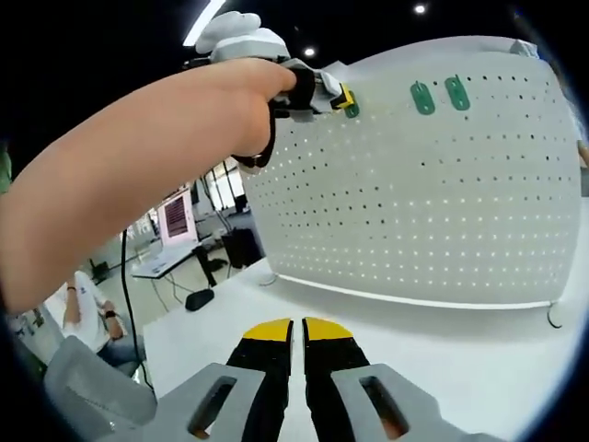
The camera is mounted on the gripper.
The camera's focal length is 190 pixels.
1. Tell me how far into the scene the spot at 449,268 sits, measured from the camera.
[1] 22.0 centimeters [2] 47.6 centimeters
1
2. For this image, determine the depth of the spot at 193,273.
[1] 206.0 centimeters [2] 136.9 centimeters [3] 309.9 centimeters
3
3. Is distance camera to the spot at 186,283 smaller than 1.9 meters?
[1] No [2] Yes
1
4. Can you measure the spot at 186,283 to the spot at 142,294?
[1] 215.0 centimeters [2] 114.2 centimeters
2
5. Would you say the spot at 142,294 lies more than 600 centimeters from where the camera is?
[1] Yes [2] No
2
